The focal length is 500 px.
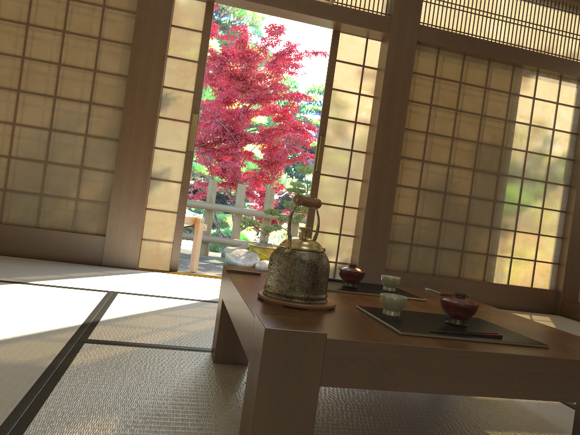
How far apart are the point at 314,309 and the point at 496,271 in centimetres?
384

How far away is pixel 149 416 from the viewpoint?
132 centimetres

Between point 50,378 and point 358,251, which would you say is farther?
point 358,251

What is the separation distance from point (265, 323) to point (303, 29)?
10466 mm

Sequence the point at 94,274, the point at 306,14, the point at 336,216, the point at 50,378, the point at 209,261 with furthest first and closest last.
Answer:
the point at 209,261
the point at 336,216
the point at 306,14
the point at 94,274
the point at 50,378

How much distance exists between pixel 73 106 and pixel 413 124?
281 cm

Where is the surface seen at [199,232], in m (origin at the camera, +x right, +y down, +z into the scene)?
(-0.89, 0.15, 4.93)

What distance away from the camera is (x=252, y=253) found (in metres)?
6.00

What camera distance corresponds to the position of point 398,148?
4.31 m

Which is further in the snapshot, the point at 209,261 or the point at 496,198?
the point at 209,261

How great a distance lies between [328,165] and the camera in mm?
4394

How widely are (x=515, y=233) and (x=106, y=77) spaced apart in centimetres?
381

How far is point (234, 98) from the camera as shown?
7.56 meters

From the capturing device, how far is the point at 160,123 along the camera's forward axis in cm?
408

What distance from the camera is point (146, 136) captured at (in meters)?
3.87

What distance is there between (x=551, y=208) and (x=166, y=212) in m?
3.55

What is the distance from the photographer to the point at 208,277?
4075mm

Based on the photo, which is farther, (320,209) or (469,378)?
(320,209)

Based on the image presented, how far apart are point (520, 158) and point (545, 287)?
4.10 feet

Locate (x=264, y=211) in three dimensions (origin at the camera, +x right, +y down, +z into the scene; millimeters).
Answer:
(-318, -75, 6340)

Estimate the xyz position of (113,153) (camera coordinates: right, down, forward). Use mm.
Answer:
(-1373, -496, 3908)

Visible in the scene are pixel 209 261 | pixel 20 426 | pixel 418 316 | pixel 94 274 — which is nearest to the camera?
pixel 20 426

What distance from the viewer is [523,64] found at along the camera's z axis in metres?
4.55
